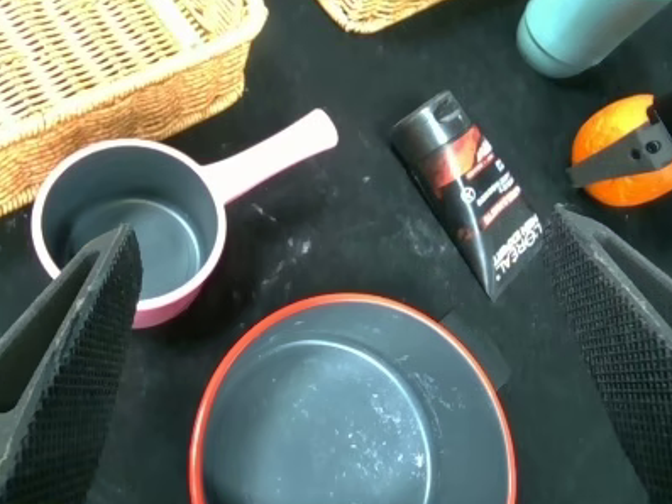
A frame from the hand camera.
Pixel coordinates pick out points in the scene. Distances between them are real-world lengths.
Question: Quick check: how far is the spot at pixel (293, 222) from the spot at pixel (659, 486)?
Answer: From the spot at pixel (293, 222) to the spot at pixel (659, 486) it is 10 inches.

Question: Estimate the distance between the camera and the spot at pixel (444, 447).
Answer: The z-distance from the camera to the spot at pixel (444, 447) is 12 inches.

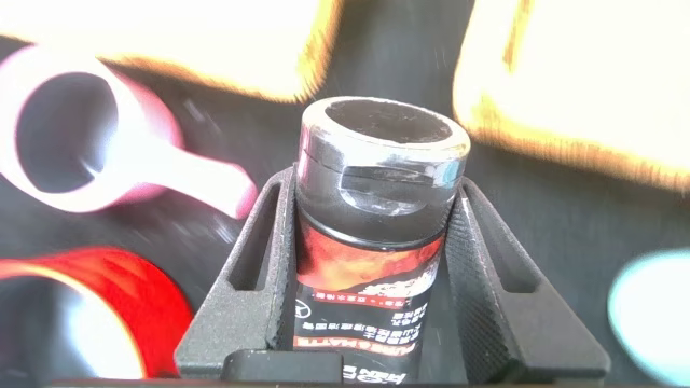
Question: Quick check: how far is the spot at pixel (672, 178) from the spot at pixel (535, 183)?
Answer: From the spot at pixel (672, 178) to the spot at pixel (535, 183) it is 3 inches.

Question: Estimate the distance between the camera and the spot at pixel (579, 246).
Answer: The z-distance from the camera to the spot at pixel (579, 246) is 9 inches.

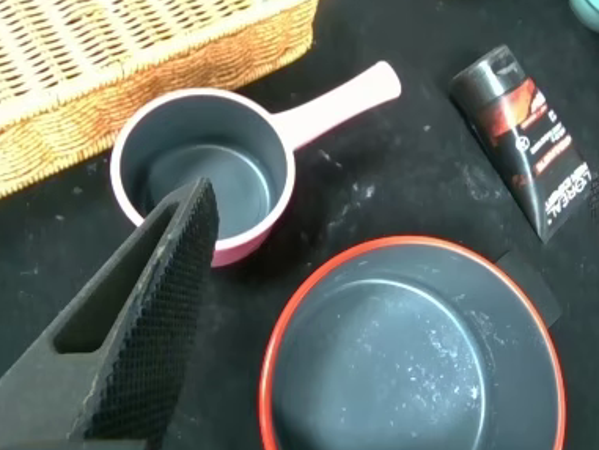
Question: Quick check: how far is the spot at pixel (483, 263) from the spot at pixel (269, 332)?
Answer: From the spot at pixel (483, 263) to the spot at pixel (269, 332) it is 5 inches.

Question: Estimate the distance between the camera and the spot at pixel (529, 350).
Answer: The z-distance from the camera to the spot at pixel (529, 350) is 10 inches.

